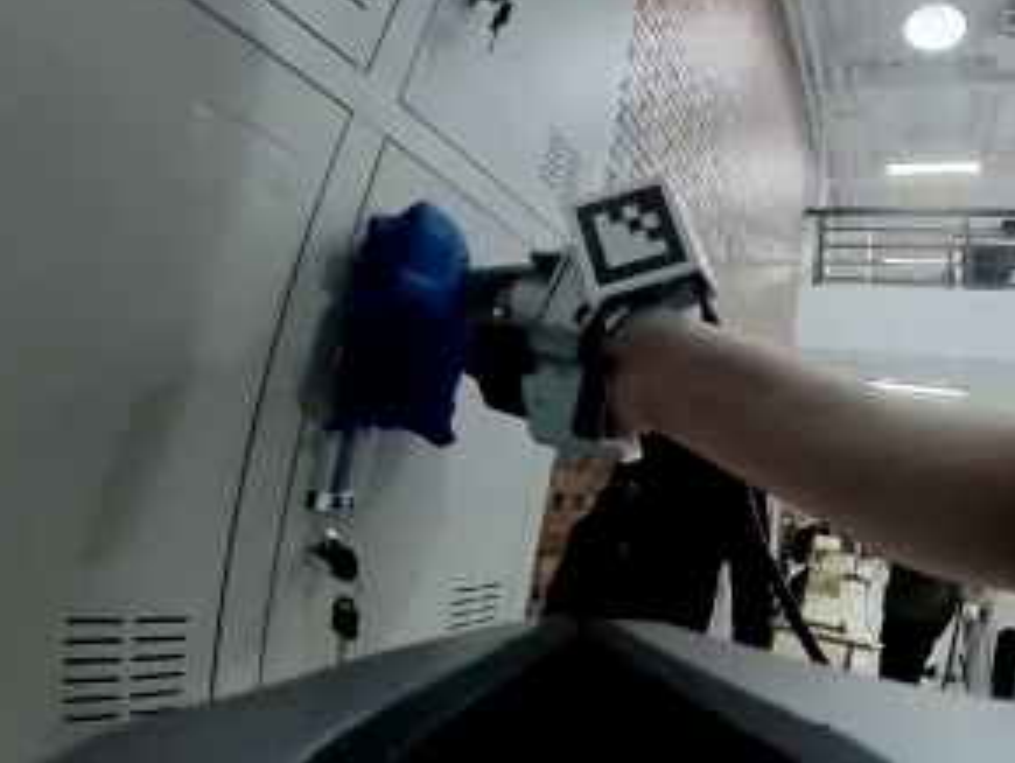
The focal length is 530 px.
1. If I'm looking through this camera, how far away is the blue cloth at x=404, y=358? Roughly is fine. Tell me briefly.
The distance between the lens and the blue cloth at x=404, y=358 is 0.31 m.
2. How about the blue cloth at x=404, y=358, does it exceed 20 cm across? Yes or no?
No.
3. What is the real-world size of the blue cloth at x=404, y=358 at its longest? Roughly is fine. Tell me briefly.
Physically, the blue cloth at x=404, y=358 is about 0.14 m in length.
